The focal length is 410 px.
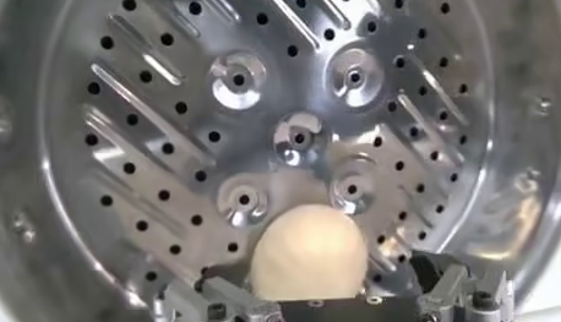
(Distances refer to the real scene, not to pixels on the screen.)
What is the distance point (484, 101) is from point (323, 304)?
0.612ft

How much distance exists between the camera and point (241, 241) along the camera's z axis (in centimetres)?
26.1

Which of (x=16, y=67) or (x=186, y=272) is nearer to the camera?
(x=16, y=67)

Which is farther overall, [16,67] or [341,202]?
[341,202]

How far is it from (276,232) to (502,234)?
14.6 centimetres

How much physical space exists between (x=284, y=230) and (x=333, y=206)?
0.130ft

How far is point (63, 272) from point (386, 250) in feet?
0.654

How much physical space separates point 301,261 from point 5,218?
5.73 inches

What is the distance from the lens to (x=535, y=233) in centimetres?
22.5

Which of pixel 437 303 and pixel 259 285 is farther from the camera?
pixel 259 285

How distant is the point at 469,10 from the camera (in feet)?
0.790

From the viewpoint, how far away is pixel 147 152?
0.776 feet

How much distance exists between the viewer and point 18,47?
7.02 inches

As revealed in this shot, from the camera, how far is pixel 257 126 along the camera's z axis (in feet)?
0.801

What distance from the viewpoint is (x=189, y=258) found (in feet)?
0.848

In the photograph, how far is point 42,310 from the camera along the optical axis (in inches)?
6.86

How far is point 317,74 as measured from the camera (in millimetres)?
244

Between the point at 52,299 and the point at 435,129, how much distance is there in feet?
0.780

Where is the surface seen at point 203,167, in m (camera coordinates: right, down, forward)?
(-0.045, 0.004, 0.244)

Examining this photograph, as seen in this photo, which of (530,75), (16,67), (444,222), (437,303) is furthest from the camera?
(444,222)

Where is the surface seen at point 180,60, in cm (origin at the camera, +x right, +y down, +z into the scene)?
(-5.5, -5.5, 22.8)

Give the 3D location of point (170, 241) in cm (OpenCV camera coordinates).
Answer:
(-6.8, 5.0, 25.5)

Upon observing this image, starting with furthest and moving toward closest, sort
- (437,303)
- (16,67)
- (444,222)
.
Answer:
(444,222)
(16,67)
(437,303)
